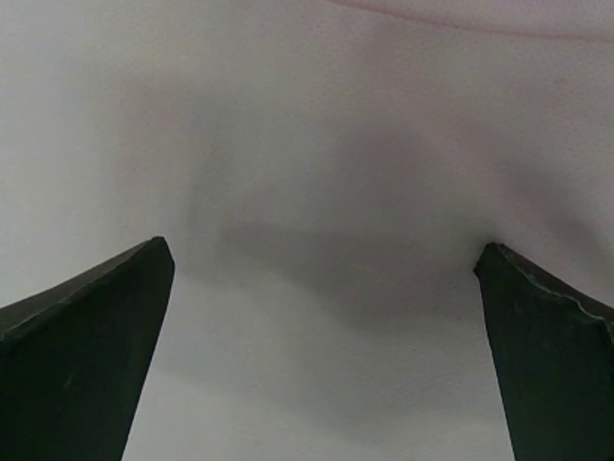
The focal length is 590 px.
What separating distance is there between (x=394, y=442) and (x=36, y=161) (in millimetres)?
132

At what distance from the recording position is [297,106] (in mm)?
146

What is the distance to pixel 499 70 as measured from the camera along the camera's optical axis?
0.130 metres

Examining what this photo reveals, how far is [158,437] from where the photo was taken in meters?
0.197

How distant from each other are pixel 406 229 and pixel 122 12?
3.59 inches

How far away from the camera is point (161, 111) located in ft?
0.510

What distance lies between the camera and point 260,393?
0.591 feet

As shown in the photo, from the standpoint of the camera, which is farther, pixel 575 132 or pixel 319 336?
pixel 319 336

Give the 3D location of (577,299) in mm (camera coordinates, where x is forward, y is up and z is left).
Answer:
(105, -13, -50)

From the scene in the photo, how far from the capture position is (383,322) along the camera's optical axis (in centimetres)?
16.1

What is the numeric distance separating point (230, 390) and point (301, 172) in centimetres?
7.4

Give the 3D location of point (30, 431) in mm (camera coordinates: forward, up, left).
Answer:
(91, -30, 41)

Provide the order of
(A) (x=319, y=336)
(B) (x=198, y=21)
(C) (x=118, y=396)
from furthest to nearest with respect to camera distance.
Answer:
(A) (x=319, y=336) → (B) (x=198, y=21) → (C) (x=118, y=396)

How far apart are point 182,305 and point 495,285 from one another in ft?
0.295

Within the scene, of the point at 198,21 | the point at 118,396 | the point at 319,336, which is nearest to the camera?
the point at 118,396

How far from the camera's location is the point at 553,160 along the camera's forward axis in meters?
0.134

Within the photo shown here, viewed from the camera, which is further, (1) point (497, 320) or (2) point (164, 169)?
(2) point (164, 169)

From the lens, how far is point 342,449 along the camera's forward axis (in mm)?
180

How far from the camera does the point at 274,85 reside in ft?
0.477

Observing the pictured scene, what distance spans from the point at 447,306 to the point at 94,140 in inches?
4.18

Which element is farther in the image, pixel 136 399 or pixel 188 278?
pixel 188 278

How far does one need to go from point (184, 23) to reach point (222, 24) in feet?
0.034

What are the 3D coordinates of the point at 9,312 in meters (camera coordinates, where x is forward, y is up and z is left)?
(0.101, -0.013, 0.049)
